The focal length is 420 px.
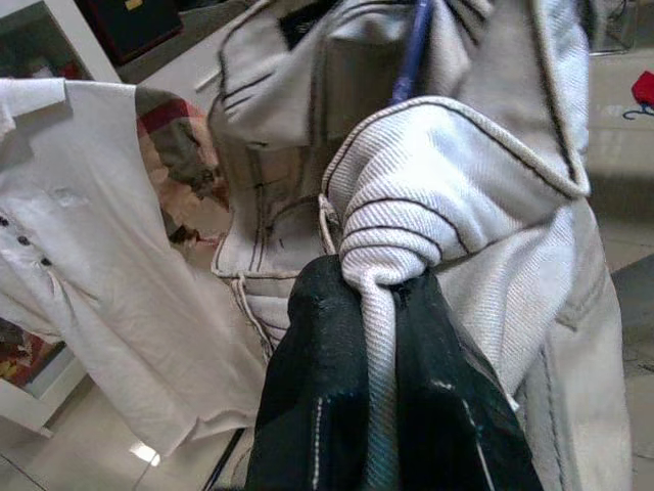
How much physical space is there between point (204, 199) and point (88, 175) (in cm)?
12.1

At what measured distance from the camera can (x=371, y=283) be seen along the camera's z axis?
7.3cm

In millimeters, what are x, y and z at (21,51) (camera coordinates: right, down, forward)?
(-648, -416, 858)

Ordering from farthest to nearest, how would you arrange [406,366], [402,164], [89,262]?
[89,262] > [402,164] > [406,366]

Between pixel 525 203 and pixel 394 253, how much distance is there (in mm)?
50

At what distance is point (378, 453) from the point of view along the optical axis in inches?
2.49

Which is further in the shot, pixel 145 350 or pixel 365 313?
pixel 145 350

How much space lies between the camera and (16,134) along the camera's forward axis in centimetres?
38.0

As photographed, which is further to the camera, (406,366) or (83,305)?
(83,305)

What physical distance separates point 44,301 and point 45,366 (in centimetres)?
65.0

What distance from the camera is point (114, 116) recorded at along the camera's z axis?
39.6 cm

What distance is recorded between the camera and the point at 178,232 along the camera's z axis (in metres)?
0.500

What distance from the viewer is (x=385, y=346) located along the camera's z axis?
0.067m

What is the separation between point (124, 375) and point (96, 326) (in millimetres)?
104

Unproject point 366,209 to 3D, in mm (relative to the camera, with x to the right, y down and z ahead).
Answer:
(7, -8, 81)

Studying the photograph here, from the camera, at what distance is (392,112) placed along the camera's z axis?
0.097 m

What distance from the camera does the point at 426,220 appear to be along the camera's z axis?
81 millimetres

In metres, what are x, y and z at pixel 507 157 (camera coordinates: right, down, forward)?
(0.041, -0.021, 0.094)

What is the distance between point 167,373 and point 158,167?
14.25 inches

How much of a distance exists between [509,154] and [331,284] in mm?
53

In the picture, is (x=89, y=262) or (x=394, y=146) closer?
(x=394, y=146)

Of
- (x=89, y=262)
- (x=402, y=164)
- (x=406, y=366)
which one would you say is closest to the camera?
(x=406, y=366)

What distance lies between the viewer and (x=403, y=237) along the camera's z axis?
78mm
